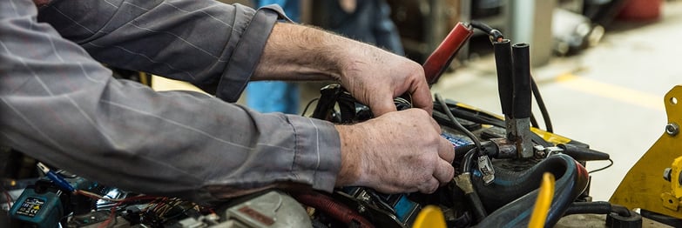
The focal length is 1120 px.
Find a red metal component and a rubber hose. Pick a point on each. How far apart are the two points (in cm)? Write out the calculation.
Red metal component: at (446, 52), depth ~ 154.9 cm
Rubber hose: at (518, 181), depth ~ 131.1 cm
Difference across the image ~ 17.5 cm
Depth difference = 154.9 - 131.1 = 23.8 cm
Total distance = sqrt(difference across the image**2 + depth difference**2) = sqrt(17.5**2 + 23.8**2) = 29.5 cm
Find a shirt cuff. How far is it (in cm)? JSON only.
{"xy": [247, 53], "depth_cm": 151.8}
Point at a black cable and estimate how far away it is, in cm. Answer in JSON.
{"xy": [459, 124], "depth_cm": 148.3}
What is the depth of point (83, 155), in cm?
120.6
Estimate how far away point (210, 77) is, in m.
1.54
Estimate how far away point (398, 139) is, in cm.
131.8
